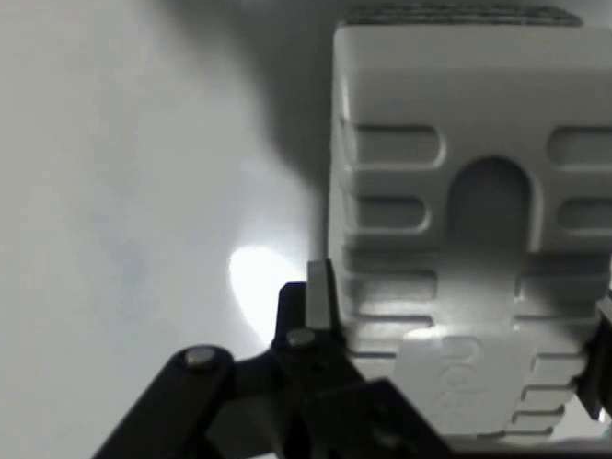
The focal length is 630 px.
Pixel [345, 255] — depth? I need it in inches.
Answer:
Approx. 5.1 in
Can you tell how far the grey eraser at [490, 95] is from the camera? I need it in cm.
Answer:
Approx. 11.6 cm
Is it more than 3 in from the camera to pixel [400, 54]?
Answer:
Yes
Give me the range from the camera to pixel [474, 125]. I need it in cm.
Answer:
Approx. 11.8 cm
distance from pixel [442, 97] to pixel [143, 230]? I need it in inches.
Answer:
Approx. 4.5 in
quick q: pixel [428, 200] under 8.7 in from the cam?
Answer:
Yes
